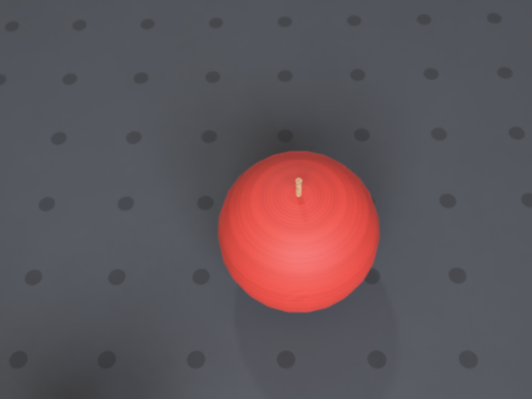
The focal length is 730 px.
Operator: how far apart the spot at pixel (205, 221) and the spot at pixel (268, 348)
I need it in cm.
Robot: Approx. 7.1 cm
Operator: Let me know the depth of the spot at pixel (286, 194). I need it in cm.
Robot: Approx. 28.5 cm
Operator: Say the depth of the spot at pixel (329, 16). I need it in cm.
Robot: Approx. 41.5 cm
